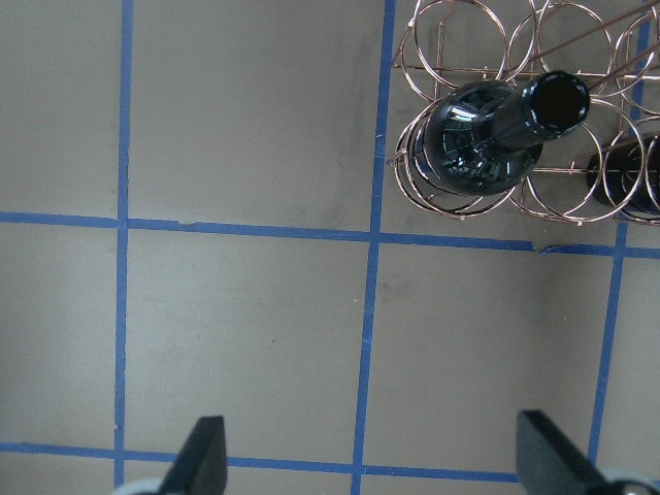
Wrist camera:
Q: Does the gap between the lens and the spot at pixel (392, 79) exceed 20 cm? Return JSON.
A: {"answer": true}
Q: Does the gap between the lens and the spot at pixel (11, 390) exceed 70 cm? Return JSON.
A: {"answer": false}
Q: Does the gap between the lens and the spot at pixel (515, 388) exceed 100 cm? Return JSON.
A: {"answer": false}
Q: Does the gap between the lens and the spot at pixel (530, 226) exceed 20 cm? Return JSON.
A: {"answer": true}
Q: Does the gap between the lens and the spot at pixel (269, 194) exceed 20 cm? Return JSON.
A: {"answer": true}
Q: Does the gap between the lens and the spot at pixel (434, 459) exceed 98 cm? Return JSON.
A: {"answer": false}
